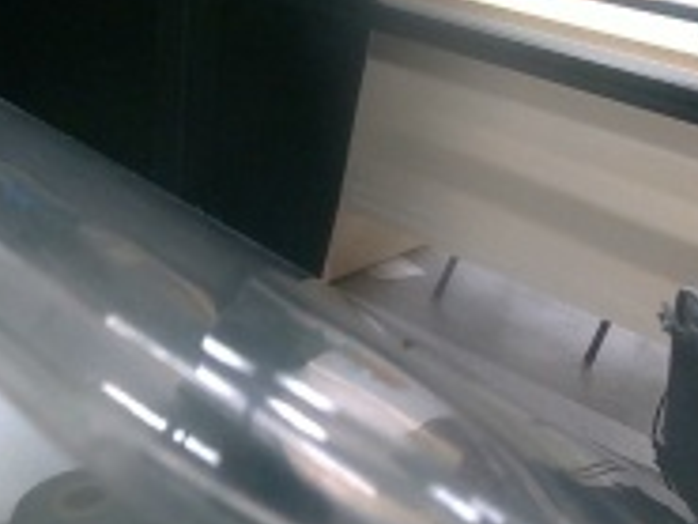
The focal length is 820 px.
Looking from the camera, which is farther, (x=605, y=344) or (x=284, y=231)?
(x=605, y=344)

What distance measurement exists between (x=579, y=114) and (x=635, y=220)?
8.11 inches

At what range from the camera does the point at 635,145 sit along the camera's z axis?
1337 mm

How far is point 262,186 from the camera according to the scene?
4.842 ft

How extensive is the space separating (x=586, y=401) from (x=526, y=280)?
321 mm

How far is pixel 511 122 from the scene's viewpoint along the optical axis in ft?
4.88

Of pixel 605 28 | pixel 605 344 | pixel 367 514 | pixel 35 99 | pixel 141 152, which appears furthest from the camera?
pixel 605 344

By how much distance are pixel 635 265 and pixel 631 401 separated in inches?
16.74

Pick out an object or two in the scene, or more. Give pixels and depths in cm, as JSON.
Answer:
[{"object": "lid", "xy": [190, 397], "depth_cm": 7.3}]

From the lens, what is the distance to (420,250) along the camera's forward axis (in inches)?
89.42

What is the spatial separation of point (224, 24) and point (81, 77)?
0.899 ft

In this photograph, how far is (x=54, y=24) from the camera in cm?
142.4

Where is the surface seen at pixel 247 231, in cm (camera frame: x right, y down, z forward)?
(-18.1, -5.3, 152.4)

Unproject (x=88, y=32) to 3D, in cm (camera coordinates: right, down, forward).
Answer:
(-43.9, -39.1, 146.2)

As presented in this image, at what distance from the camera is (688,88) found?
3.026 feet

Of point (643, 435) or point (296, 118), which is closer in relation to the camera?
point (296, 118)

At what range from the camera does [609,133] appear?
4.480 ft

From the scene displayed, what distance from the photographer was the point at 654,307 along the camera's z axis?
54.40 inches
